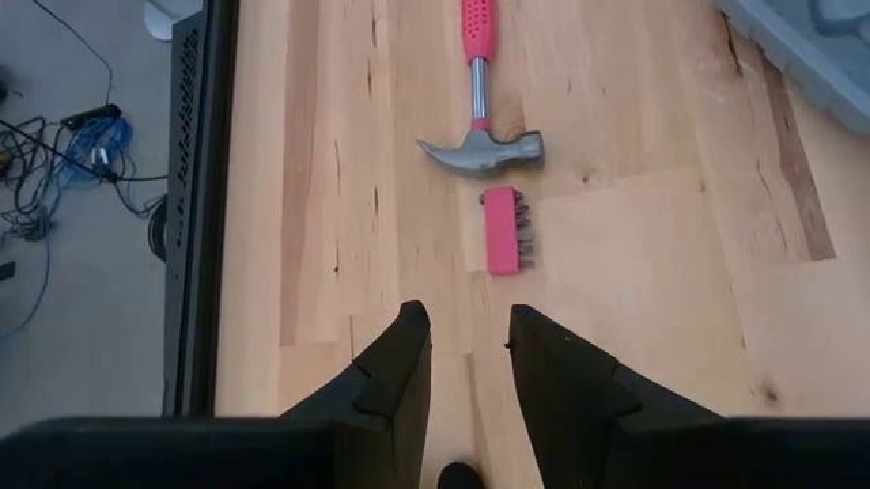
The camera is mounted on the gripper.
1. Estimate the actual length of the red bit holder @ <506, 209>.
[a] 7.5 cm
[b] 5.0 cm
b
